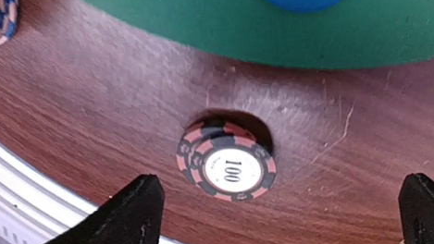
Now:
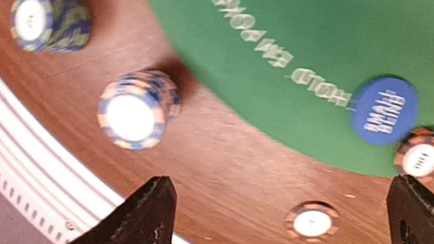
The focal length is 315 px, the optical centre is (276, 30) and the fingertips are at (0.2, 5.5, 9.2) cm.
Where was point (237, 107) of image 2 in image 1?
out of view
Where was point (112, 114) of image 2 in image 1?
out of view
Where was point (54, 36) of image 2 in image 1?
out of view
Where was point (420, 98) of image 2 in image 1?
out of view
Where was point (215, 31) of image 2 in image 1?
out of view
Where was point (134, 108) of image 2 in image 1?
out of view
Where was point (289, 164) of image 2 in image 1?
[166, 64]
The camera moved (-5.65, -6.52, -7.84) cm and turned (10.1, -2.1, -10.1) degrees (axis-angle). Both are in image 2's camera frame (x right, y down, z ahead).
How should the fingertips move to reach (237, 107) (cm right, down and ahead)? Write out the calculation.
In image 1: out of view, so can't triangulate
Depth by eye: about 20.6 cm
Right of the camera: about -2.6 cm
Down from the camera: about 5.2 cm
From the fingertips = (right, down, depth) - fingertips = (-2.6, 5.2, 20.6) - (0.2, 5.5, 9.2) = (-2.8, -0.3, 11.4) cm
Would the fingertips close on that exact spot? no
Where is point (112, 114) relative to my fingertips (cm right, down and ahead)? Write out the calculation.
In image 1: out of view, so can't triangulate
Depth by eye: about 16.1 cm
Right of the camera: about -9.5 cm
Down from the camera: about 4.9 cm
From the fingertips = (right, down, depth) - fingertips = (-9.5, 4.9, 16.1) - (0.2, 5.5, 9.2) = (-9.7, -0.6, 6.9) cm
Would the fingertips close on that exact spot? no
